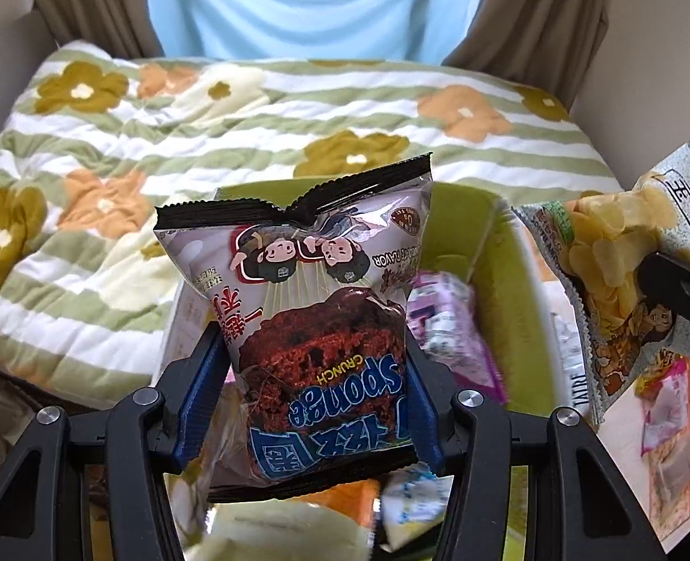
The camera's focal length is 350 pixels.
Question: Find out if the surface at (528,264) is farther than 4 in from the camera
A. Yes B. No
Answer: A.

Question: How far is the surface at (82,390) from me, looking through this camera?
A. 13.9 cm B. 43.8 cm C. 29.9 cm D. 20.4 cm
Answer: B.

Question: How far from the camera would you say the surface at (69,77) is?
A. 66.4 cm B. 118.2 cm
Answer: A.

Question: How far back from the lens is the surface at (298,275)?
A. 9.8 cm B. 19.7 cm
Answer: A.

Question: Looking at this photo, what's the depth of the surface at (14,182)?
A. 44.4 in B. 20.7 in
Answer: B.

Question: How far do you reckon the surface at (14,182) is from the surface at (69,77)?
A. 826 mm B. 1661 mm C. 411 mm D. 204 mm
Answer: C.

